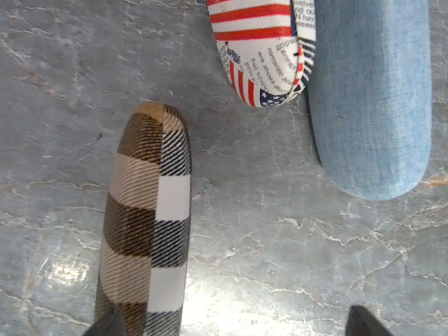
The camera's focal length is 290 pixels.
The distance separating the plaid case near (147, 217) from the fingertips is 4 cm.
